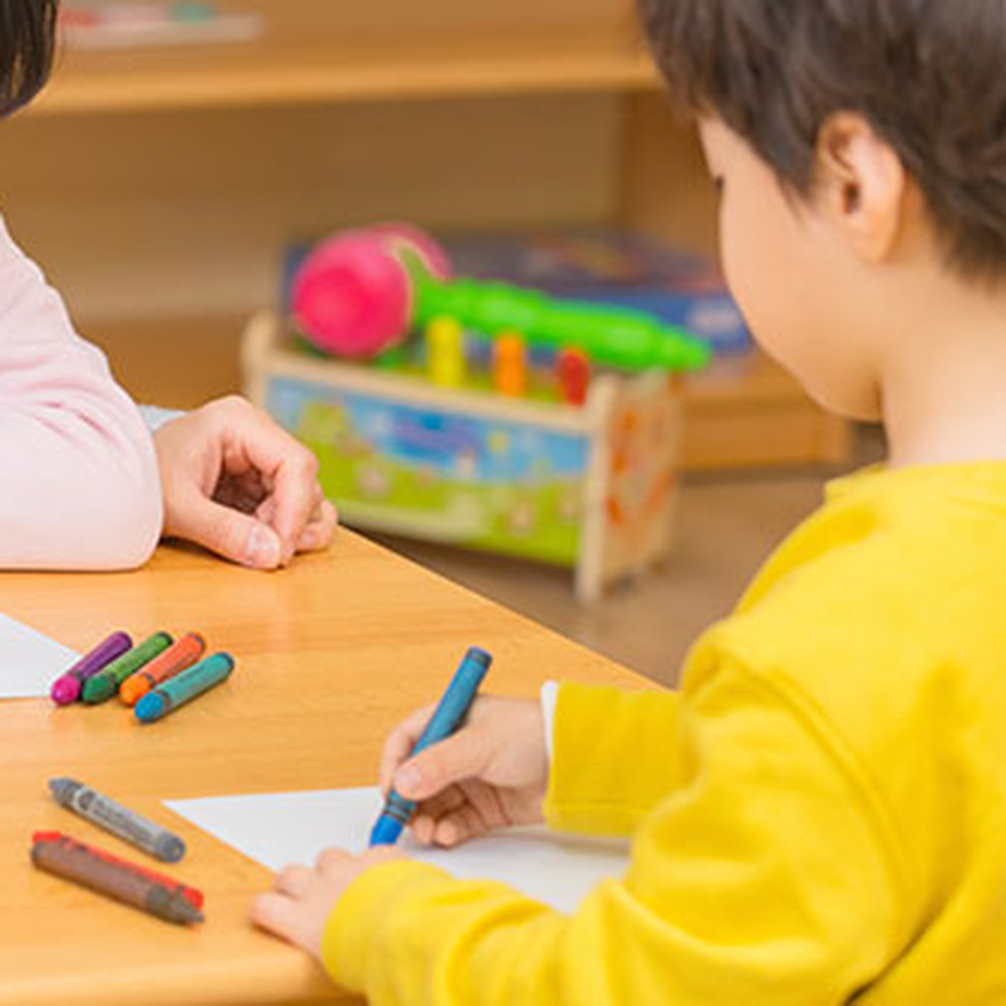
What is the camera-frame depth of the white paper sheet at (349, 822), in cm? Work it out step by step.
Edge pixels: (167, 807), (624, 871)
True span across the line of sight ≈ 16.0 cm
Span in the image = sqrt((624 - 167)^2 + (871 - 807)^2) = 461 px
Focal length ≈ 6920 px
Distance = focal length * true span / span in the image = 6920 * 16.0 / 461 = 240.2 cm
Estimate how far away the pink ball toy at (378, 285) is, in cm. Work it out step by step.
Edge pixels: (290, 278), (450, 277)
True span across the line of sight ≈ 10.3 cm
Span in the image = sqrt((450 - 290)^2 + (278 - 277)^2) = 160 px
Distance = focal length * true span / span in the image = 6920 * 10.3 / 160 = 445.5 cm
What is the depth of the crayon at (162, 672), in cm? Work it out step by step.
Edge pixels: (122, 704), (202, 635)
True span across the line of sight ≈ 3.8 cm
Span in the image = sqrt((202 - 122)^2 + (704 - 635)^2) = 106 px
Distance = focal length * true span / span in the image = 6920 * 3.8 / 106 = 248.1 cm
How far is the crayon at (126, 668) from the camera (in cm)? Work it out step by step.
Edge pixels: (82, 705), (167, 632)
True span across the line of sight ≈ 4.1 cm
Span in the image = sqrt((167 - 82)^2 + (705 - 632)^2) = 112 px
Distance = focal length * true span / span in the image = 6920 * 4.1 / 112 = 253.3 cm
